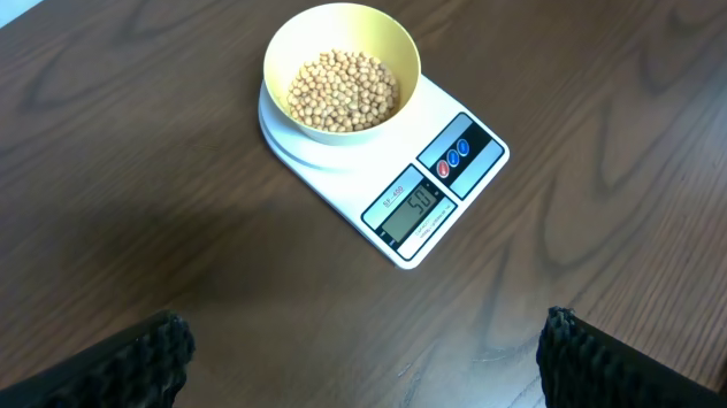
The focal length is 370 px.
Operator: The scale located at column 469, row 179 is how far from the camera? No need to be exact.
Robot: 13in
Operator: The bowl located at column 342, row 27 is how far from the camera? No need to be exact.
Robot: 12in
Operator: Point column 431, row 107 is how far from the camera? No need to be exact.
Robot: 13in
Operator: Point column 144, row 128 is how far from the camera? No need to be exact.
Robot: 14in
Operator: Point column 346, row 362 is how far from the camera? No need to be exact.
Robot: 11in
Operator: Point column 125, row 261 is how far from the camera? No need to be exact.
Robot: 12in
